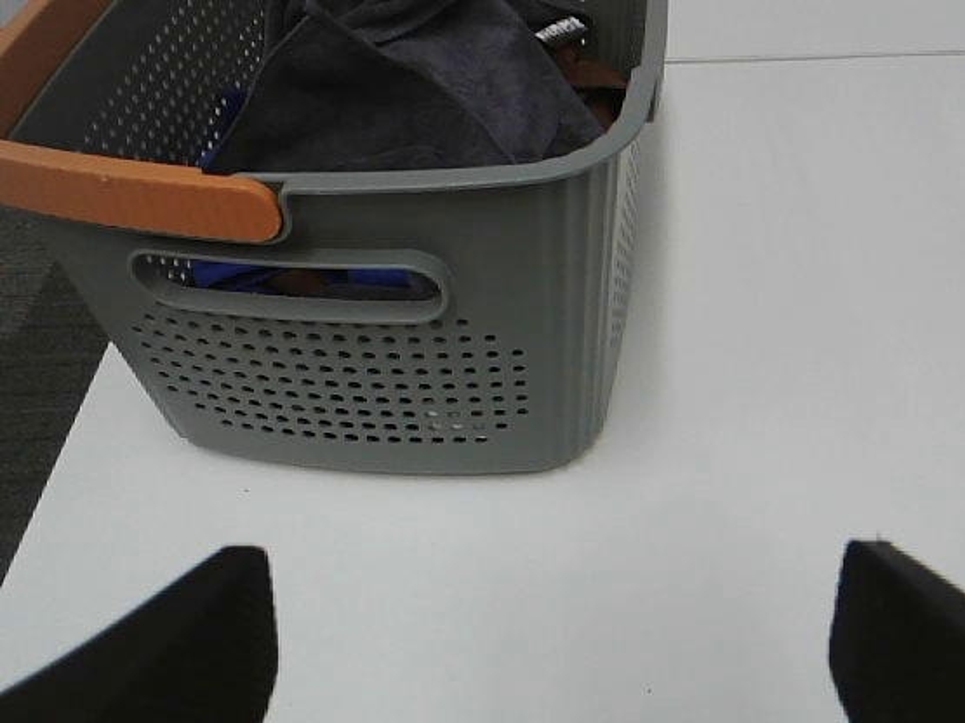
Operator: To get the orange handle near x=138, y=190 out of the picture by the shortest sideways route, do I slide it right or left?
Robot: left
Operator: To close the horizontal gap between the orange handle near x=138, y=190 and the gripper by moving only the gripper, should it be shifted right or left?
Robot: left
